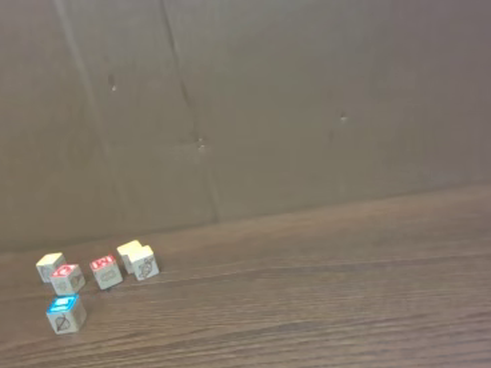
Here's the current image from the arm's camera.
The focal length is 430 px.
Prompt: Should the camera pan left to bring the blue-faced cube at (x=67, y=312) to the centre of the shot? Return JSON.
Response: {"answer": "yes"}

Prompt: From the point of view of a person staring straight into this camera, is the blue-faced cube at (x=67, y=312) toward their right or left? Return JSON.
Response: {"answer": "right"}

